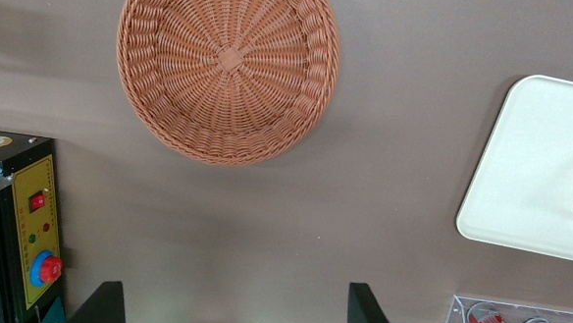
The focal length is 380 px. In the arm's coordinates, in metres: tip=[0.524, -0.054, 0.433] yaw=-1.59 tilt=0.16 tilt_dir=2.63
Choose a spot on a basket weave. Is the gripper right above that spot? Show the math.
Basket weave: pixel (229, 38)
Where the gripper would land: (279, 115)
Offset right in the picture ≈ -0.070 m
Offset up in the picture ≈ 0.109 m
Picture right, in the arm's axes = (cos(yaw), sin(yaw)) = (cos(-1.59), sin(-1.59)) = (-0.019, -1.000)
Picture up, in the arm's axes = (-sin(yaw), cos(yaw)) = (1.000, -0.019)
Move = offset right * picture right + offset up * picture up = -0.070 * (-0.019, -1.000) + 0.109 * (1.000, -0.019) = (0.110, 0.068) m
New position = tip + move = (0.524, -0.054) + (0.110, 0.068) = (0.634, 0.014) m
Distance to move = sqrt(0.110^2 + 0.068^2) = 0.129 m
Lined up (within 0.02 m)? 0.129 >= 0.02, so no
